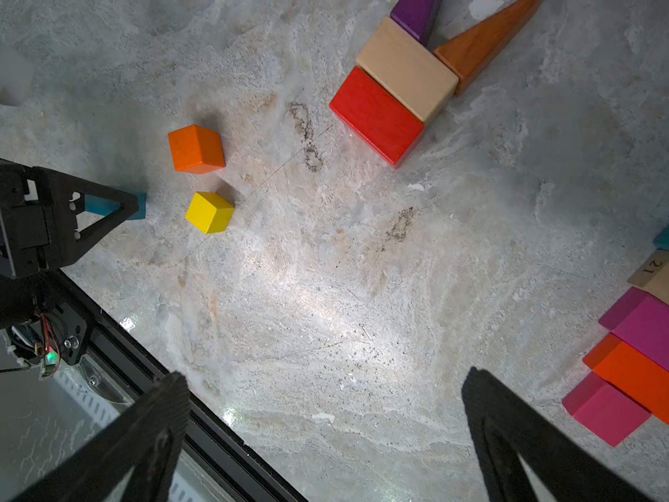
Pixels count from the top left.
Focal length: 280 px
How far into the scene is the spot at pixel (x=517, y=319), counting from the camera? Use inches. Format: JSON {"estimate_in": 8.0}
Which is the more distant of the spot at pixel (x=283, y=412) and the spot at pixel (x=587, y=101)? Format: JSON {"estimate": "spot at pixel (x=283, y=412)"}
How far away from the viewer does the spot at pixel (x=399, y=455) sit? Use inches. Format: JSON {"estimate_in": 9.2}
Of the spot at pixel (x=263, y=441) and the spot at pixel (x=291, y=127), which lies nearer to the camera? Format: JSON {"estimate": "spot at pixel (x=291, y=127)"}
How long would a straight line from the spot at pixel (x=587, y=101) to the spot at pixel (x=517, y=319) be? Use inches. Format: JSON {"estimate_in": 5.4}
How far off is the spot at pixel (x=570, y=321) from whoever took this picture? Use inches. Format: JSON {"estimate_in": 7.8}
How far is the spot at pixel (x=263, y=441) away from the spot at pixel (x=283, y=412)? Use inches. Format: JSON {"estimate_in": 1.5}
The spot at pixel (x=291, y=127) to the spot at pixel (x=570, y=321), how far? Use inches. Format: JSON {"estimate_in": 9.4}
